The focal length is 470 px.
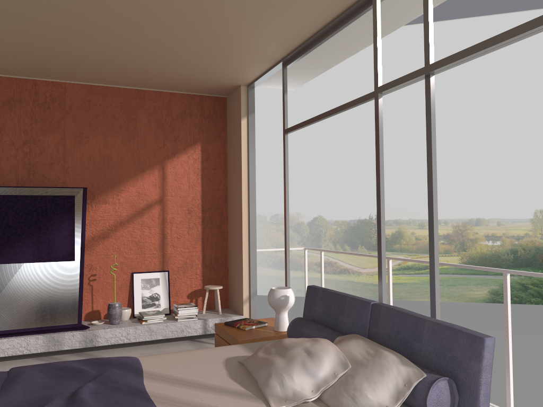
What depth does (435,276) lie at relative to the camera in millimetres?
2957

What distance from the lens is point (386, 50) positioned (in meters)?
22.1

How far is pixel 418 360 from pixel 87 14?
3560mm

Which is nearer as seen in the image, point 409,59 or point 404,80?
point 404,80

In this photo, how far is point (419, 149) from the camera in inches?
846

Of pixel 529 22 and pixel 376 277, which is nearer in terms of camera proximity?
pixel 529 22

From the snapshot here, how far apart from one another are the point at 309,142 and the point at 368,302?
2048 cm

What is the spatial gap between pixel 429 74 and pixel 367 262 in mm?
19658

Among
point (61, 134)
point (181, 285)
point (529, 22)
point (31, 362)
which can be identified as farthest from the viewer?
point (181, 285)

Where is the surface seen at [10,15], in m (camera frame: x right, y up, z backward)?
(-2.13, 1.54, -3.85)

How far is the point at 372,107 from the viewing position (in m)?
22.2

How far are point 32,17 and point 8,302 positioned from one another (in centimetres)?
288

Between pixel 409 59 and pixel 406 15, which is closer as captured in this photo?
pixel 406 15

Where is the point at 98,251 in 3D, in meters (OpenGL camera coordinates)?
(-2.11, -0.59, -5.73)

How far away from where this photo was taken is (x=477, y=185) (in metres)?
20.8

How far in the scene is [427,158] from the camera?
302 cm

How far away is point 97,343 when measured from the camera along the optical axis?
16.9 feet

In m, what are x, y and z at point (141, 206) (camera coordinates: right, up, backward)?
(-1.65, -0.04, -5.95)

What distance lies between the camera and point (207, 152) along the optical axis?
6.31 metres

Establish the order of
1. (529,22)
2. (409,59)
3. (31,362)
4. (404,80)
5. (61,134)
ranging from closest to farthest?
(529,22) < (404,80) < (31,362) < (61,134) < (409,59)

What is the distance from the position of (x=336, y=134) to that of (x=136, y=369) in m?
20.6

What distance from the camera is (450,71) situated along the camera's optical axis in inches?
835

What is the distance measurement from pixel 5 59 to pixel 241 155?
2.74 m
